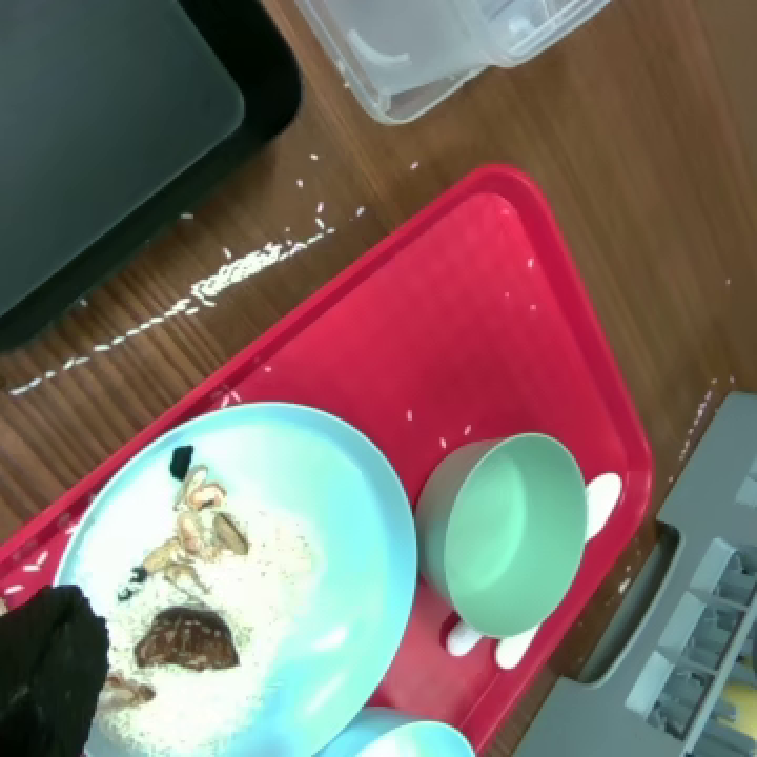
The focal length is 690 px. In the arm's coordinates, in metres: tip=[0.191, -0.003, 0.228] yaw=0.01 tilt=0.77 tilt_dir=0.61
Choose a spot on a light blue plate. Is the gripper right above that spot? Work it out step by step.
Light blue plate: at (287, 455)
Spot straight below the gripper: (65, 433)
Error right in the picture ~ 0.097 m
Error up in the picture ~ -0.017 m
Picture right, in the arm's axes = (cos(yaw), sin(yaw)) = (cos(0.01), sin(0.01)) = (1.000, 0.010)
Picture up, in the arm's axes = (-sin(yaw), cos(yaw)) = (-0.010, 1.000)
Move = error right * picture right + error up * picture up = 0.097 * (1.000, 0.010) + (-0.017) * (-0.010, 1.000) = (0.097, -0.016) m
Goal = tip + move = (0.191, -0.003) + (0.097, -0.016) = (0.288, -0.019) m
Distance to move = sqrt(0.097**2 + (-0.016)**2) = 0.098 m
Lined up (within 0.02 m)? 0.098 >= 0.02, so no
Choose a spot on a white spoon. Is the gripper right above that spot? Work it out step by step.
White spoon: at (604, 486)
Spot straight below the gripper: (65, 433)
Error right in the picture ~ 0.350 m
Error up in the picture ~ -0.065 m
Picture right, in the arm's axes = (cos(yaw), sin(yaw)) = (cos(0.01), sin(0.01)) = (1.000, 0.010)
Picture up, in the arm's axes = (-sin(yaw), cos(yaw)) = (-0.010, 1.000)
Move = error right * picture right + error up * picture up = 0.350 * (1.000, 0.010) + (-0.065) * (-0.010, 1.000) = (0.351, -0.061) m
Goal = tip + move = (0.191, -0.003) + (0.351, -0.061) = (0.542, -0.064) m
Distance to move = sqrt(0.351**2 + (-0.061)**2) = 0.356 m
Lined up (within 0.02 m)? 0.356 >= 0.02, so no
